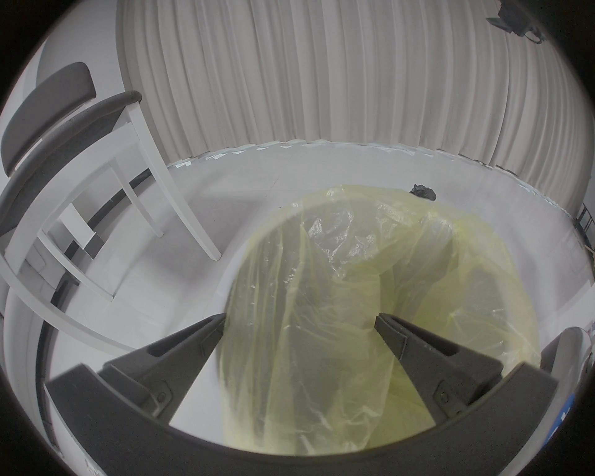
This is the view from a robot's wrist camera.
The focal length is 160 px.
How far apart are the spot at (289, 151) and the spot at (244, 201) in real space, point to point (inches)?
24.0 inches

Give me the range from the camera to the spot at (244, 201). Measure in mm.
639 millimeters

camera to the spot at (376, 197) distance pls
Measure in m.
0.153 meters

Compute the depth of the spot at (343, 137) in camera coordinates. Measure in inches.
40.2 inches

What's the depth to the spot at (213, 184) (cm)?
80.8 centimeters

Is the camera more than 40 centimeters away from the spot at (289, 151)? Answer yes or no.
yes

